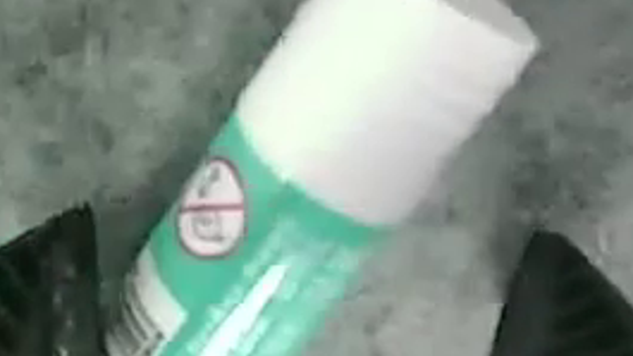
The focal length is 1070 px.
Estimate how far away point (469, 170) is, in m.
0.12
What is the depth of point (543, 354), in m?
0.10
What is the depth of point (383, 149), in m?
0.11
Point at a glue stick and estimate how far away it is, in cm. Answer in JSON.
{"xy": [397, 51], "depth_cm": 10.2}
